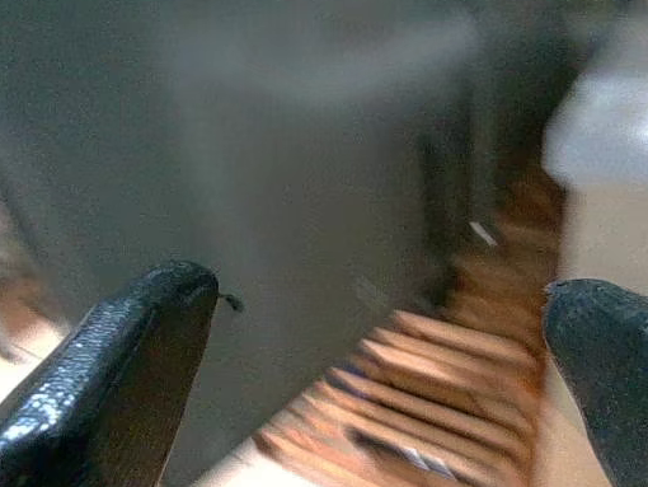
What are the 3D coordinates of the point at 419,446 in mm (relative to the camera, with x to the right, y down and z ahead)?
(154, 326, 823)

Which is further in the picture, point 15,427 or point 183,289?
point 183,289

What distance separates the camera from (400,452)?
86.9 cm

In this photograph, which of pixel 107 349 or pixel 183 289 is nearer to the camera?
pixel 107 349

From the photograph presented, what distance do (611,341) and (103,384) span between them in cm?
7.3

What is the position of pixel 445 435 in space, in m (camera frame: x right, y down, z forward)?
(0.192, 0.302, 0.806)

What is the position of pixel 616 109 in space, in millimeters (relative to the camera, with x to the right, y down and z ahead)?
(246, -112, 421)

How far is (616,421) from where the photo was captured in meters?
0.078

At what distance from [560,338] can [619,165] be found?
0.340m

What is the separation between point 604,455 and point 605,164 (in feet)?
1.167

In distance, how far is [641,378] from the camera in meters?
0.072

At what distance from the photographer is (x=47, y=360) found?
6.6 cm

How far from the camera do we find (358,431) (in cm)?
90.0

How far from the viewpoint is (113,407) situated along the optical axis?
0.213 ft

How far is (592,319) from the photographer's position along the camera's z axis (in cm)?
8.3

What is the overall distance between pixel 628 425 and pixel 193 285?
7.3 cm

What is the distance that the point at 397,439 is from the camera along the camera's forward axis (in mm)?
849

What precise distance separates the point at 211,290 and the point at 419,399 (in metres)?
0.790

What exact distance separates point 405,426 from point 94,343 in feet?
2.769

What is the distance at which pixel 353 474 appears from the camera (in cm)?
95.8
